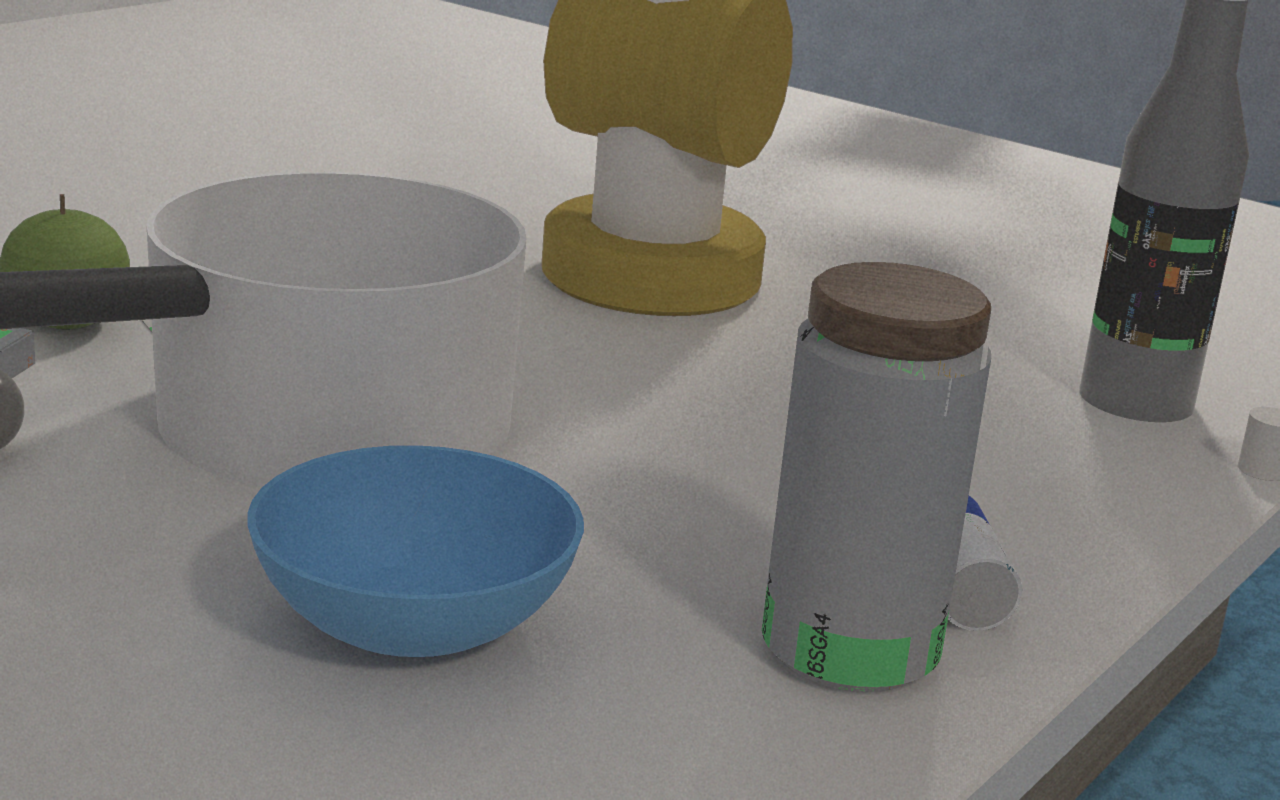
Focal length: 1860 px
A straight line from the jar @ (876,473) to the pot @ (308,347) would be 26 cm long.
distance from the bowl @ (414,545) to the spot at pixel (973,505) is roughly 23 cm
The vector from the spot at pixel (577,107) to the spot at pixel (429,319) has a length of 28 cm.
